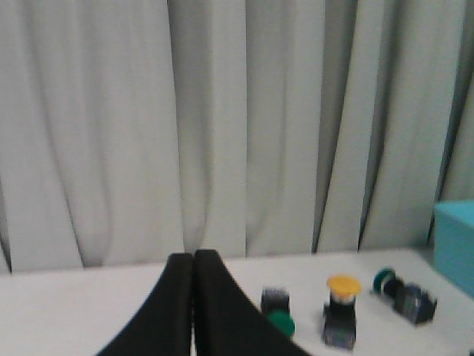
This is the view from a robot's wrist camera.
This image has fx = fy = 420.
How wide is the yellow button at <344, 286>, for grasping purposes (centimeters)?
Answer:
3.6 cm.
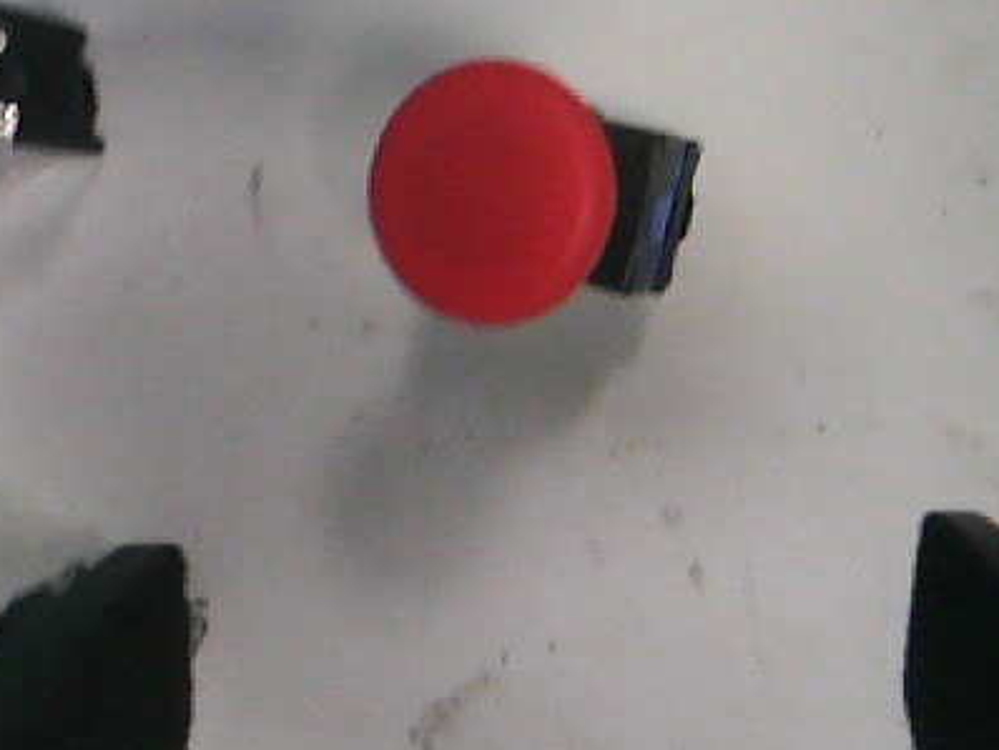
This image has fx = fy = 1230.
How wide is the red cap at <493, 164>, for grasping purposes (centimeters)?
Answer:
3.9 cm.
